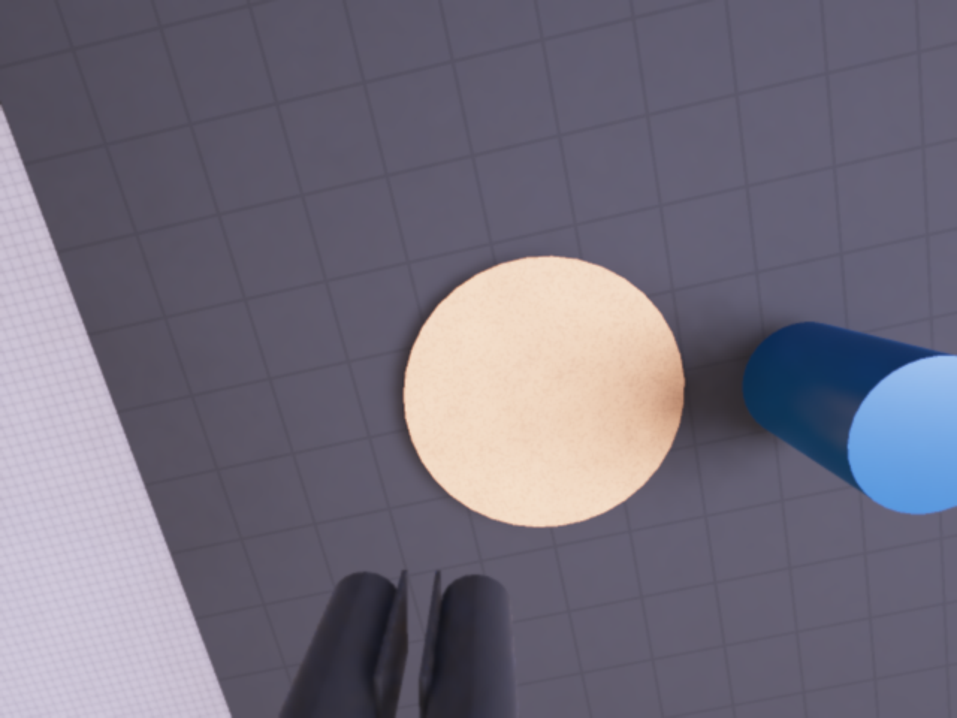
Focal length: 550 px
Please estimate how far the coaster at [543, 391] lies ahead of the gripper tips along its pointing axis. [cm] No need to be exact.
10 cm
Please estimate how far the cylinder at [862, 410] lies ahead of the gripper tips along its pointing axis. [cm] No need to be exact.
5 cm
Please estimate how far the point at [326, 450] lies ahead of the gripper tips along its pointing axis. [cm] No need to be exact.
10 cm
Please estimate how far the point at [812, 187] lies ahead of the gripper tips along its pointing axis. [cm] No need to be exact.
10 cm
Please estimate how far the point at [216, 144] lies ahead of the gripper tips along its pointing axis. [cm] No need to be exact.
10 cm
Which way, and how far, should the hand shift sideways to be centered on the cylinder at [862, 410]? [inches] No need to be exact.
4 in right
